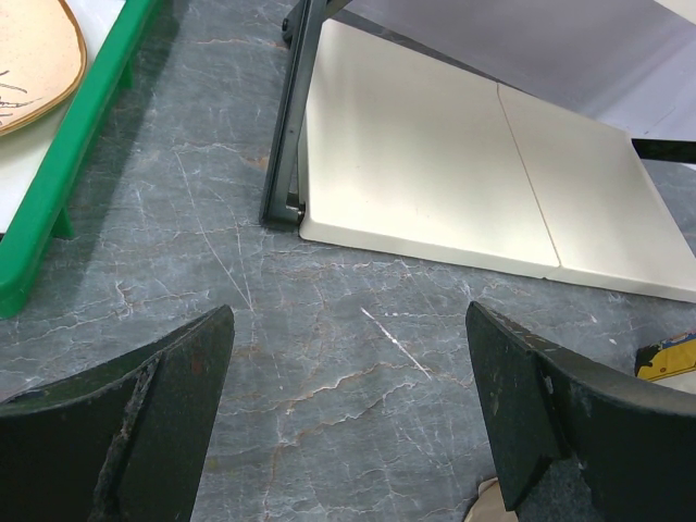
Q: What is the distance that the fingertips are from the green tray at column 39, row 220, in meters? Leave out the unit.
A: 0.144
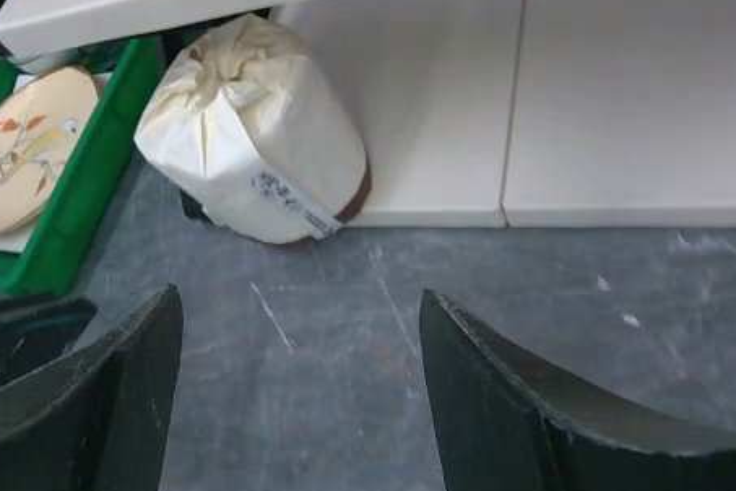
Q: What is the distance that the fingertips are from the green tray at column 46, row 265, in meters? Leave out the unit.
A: 0.445
